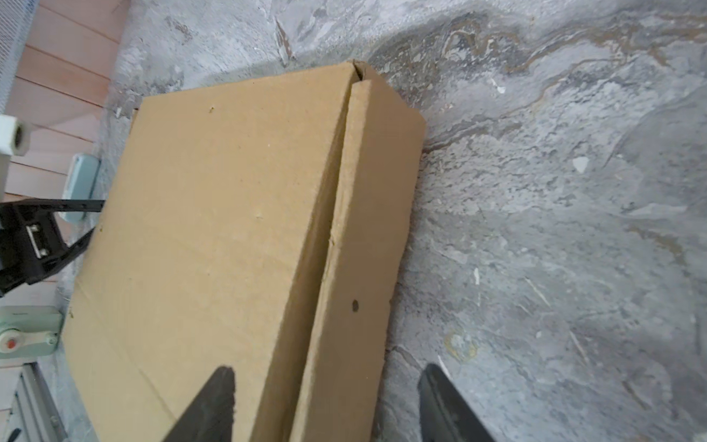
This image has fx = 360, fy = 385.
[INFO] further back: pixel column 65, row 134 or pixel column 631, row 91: Pixel column 65, row 134
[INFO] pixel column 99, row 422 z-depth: 228 millimetres
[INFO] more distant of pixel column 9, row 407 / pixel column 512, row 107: Pixel column 9, row 407
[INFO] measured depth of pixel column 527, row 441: 149 millimetres
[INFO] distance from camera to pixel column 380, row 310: 173 millimetres
